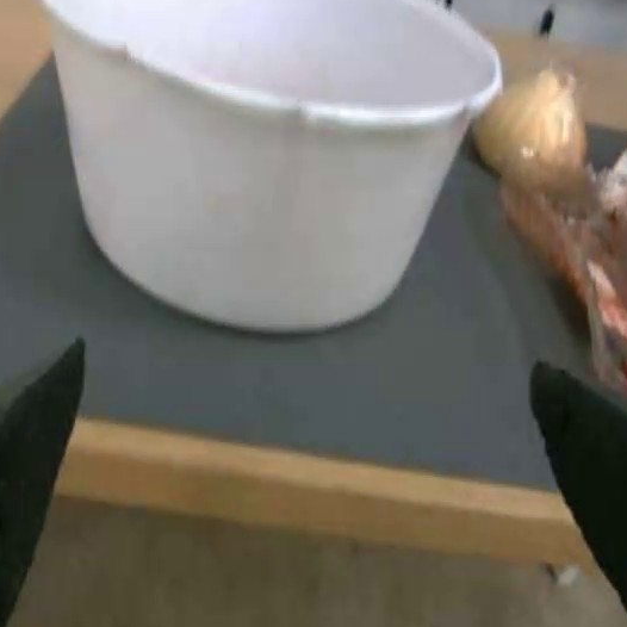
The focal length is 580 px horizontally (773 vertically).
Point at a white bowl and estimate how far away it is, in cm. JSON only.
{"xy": [261, 148], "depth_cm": 22.5}
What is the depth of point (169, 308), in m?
0.288
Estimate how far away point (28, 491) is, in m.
0.102
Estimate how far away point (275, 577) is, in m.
1.136
